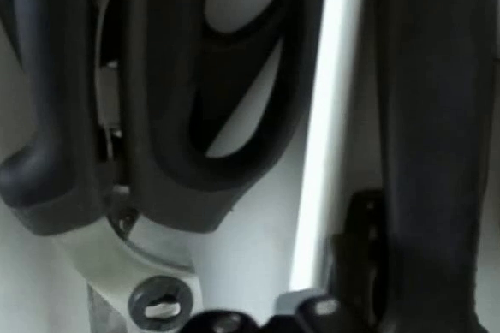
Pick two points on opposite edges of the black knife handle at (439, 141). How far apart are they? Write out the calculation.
True span ~ 2.7 cm
Endpoints: (381, 141), (490, 141)
Span in the image = 490 - 381 = 109 px
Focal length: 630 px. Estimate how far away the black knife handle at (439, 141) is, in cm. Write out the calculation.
Depth = focal length * true span / span in the image = 630 * 2.7 / 109 = 15.6 cm
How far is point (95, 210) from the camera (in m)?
0.16
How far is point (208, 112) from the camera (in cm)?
17.6
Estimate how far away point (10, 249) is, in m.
0.17
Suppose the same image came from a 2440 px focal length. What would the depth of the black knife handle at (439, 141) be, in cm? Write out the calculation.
Depth = focal length * true span / span in the image = 2440 * 2.7 / 109 = 60.4 cm
